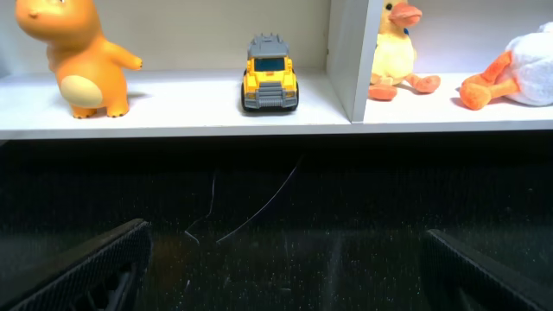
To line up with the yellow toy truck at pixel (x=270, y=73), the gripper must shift left.
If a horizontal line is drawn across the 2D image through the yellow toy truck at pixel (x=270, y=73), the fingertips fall below it.
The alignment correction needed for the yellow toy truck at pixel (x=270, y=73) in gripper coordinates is 0.6 in left and 0.8 in up.
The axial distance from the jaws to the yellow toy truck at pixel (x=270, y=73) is 8.9 in.
